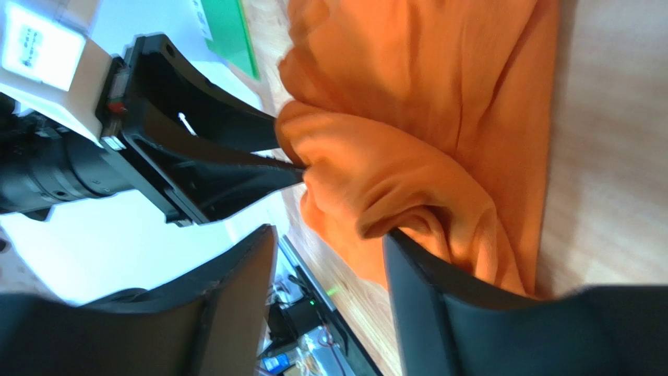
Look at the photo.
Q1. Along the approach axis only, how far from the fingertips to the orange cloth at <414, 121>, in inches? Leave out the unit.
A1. 2.4

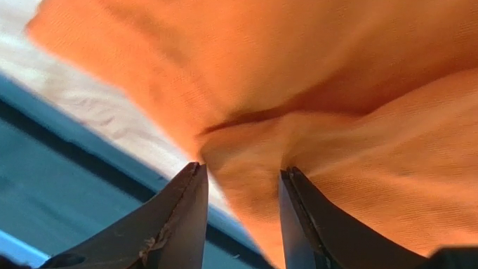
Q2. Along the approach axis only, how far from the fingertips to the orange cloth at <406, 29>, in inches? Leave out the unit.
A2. 0.3

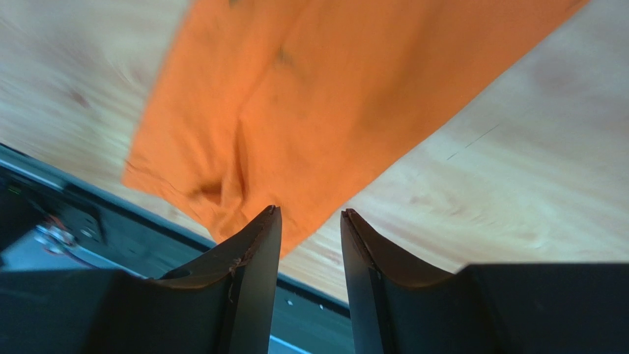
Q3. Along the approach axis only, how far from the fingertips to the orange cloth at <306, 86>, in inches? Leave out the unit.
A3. 3.0

